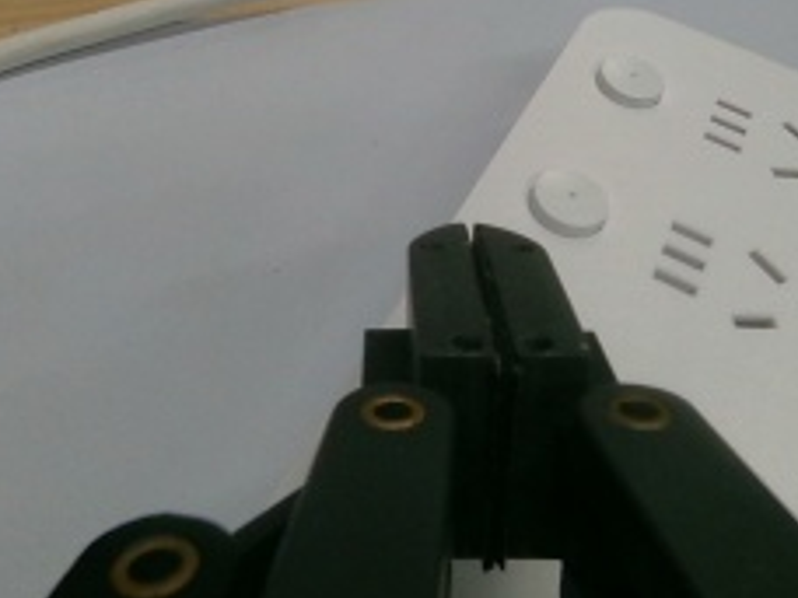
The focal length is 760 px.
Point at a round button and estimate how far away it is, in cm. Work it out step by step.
Location: (568, 201)
Edge pixels: (530, 204), (607, 204)
Apparent size = 607 - 530 = 77 px
Actual size: about 1.4 cm
Distance from the camera = focal length * actual size / apparent size = 760 * 1.4 / 77 = 13.8 cm
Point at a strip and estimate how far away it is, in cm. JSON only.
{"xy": [701, 204], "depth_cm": 14.3}
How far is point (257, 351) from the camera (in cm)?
14.6
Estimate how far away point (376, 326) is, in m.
0.153
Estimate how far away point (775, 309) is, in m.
0.129
